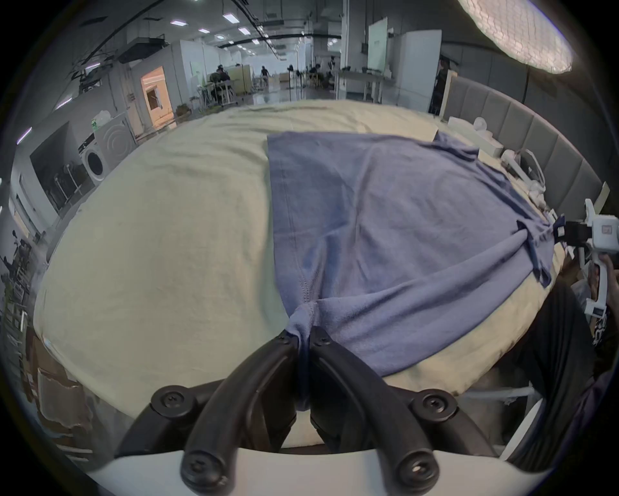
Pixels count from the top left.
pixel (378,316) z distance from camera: 12.4 cm
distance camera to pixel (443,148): 35.7 cm
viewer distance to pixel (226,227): 19.0 cm
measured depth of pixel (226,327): 12.7 cm
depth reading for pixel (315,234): 17.7 cm
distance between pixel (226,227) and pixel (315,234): 9.9 cm
